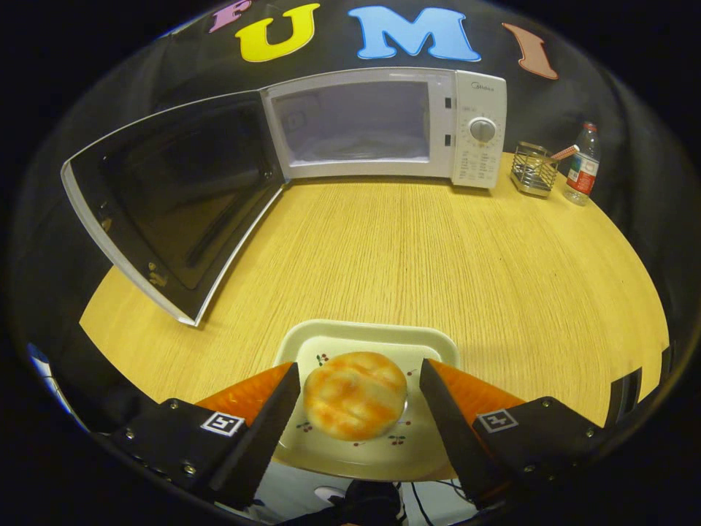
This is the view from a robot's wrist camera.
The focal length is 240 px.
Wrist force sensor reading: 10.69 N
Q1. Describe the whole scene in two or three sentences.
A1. A wide-angle view looks across a light wood-grain table to a white microwave with its door swung open to the left. A pale tray with a round, golden-brown bread-like item sits in the foreground between two gripper jaws with orange parts. A small metal basket and a clear bottle with a red cap stand to the right of the microwave, and colorful letters are on the black backdrop behind.

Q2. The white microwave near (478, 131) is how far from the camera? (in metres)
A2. 0.260

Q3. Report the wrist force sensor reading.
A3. 10.69 N

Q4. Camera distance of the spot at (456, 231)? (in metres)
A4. 0.288

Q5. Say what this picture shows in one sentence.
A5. A gripper's two jaws are on either side of a round, bread-like item on a pale tray, with an open white microwave on the table ahead.

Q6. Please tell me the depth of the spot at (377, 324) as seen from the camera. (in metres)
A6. 0.195

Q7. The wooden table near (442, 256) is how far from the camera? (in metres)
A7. 0.262

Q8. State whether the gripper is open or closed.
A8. Open, with its jaws apart

